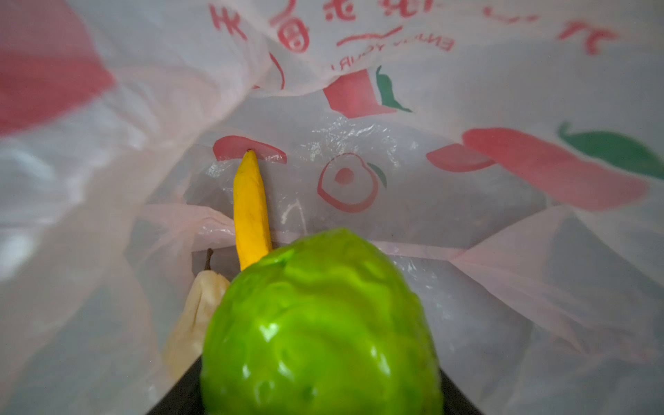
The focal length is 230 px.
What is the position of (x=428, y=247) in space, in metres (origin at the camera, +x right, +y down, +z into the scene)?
(0.089, 0.030, 0.192)

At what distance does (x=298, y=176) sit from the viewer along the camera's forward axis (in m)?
0.203

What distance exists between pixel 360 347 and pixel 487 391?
0.197m

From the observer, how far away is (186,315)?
172mm

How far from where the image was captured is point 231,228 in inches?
7.78

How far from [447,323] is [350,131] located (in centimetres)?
16.7

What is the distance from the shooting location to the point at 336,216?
0.652 feet

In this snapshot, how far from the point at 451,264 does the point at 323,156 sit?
135 mm

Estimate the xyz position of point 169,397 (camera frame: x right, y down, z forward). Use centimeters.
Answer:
(-3.9, 4.6, 6.1)

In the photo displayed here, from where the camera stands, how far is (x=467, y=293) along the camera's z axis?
0.186 meters

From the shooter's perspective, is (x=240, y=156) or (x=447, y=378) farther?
(x=240, y=156)

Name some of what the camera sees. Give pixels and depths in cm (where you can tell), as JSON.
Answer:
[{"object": "yellow banana", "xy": [251, 211], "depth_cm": 18.0}, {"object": "bumpy green fruit", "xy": [319, 323]}, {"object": "beige pear", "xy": [195, 323]}]

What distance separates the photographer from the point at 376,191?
0.199 meters

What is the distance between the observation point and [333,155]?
0.666ft

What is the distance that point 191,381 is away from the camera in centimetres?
6.4

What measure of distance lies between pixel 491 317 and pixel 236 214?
0.704ft

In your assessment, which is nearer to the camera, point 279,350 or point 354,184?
point 279,350

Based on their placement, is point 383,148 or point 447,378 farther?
point 383,148
